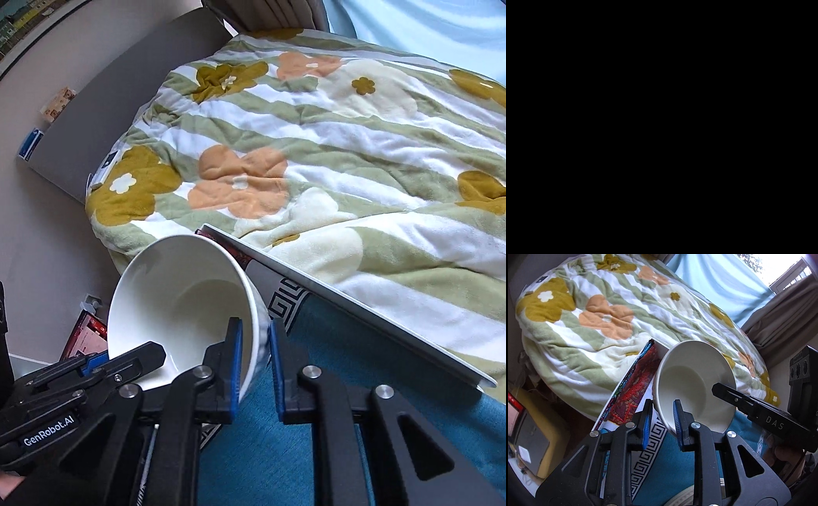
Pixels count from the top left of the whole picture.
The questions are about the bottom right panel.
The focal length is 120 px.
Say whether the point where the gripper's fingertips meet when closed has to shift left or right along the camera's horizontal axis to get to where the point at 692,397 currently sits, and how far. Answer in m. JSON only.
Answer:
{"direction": "right", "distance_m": 0.041}

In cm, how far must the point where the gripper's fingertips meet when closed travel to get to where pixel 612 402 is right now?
6.4

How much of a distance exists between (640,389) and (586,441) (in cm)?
13.8

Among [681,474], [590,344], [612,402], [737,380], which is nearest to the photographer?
[612,402]

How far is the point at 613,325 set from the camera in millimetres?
440

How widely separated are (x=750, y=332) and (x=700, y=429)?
1.407 meters

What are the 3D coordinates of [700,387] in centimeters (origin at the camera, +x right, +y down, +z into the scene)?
(5.3, 2.0, 16.5)

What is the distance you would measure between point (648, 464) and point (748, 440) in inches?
12.33

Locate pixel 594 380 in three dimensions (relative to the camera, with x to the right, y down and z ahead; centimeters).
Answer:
(-19.7, 2.1, 30.2)

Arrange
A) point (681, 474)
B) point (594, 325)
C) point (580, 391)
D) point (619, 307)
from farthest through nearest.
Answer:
point (619, 307) > point (594, 325) > point (580, 391) > point (681, 474)

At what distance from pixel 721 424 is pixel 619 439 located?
0.125 meters

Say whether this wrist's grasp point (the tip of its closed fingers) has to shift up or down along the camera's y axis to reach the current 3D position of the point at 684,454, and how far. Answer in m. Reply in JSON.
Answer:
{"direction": "down", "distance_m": 0.115}

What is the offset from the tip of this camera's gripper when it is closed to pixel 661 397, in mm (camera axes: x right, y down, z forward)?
(-2, -7, 5)

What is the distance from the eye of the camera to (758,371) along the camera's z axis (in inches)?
31.72

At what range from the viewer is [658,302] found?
0.569 metres

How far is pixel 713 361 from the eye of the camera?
14.9cm

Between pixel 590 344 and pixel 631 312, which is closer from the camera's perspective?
pixel 590 344

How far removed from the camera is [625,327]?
0.455 metres

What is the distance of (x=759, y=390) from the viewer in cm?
66.1

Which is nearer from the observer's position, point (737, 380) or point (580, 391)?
point (580, 391)

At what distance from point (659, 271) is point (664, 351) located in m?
0.972

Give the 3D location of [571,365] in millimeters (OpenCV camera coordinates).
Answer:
(-271, -21, 279)

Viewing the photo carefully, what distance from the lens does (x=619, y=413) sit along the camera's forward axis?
163 mm

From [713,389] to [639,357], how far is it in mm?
112

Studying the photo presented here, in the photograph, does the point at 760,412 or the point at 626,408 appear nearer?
the point at 760,412

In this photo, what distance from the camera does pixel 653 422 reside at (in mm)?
182

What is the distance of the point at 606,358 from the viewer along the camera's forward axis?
0.365m
